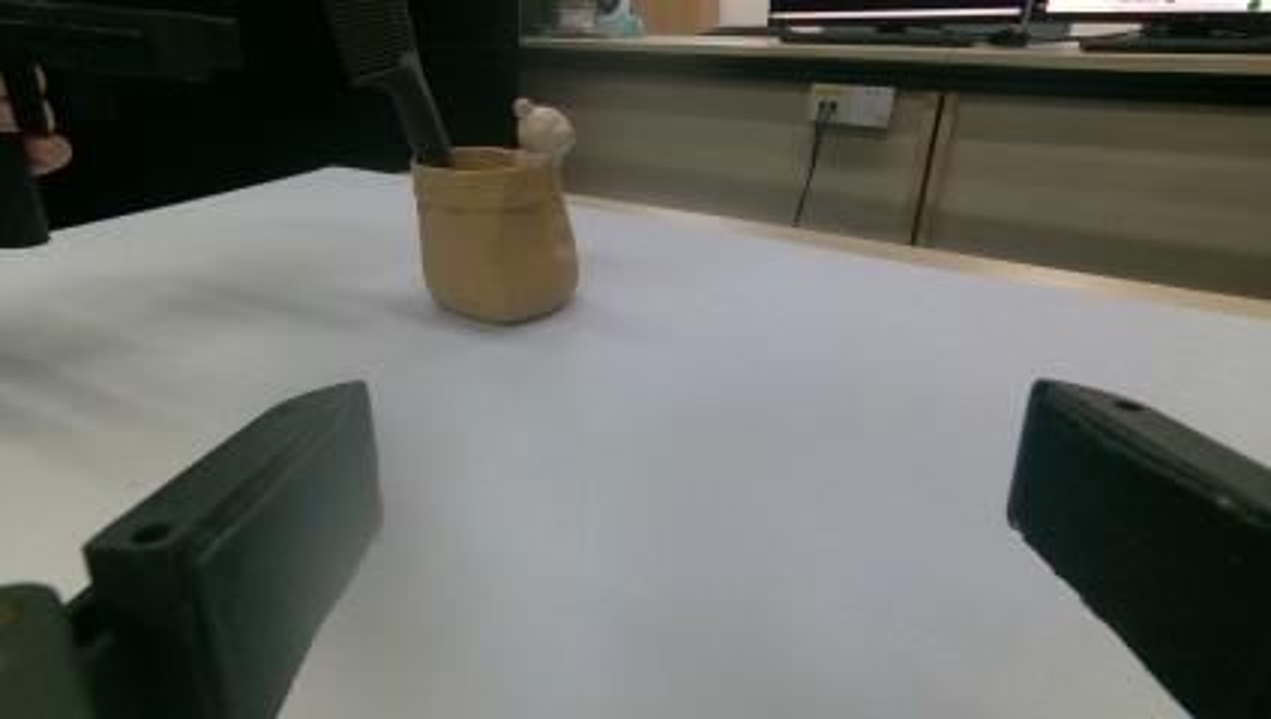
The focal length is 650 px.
Which side edge of the image, right or left, would the comb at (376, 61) reach if pushed sideways along the longest route out? -> right
Of the two sideways gaps around the comb, is the gap to the left border the larger one? -> no
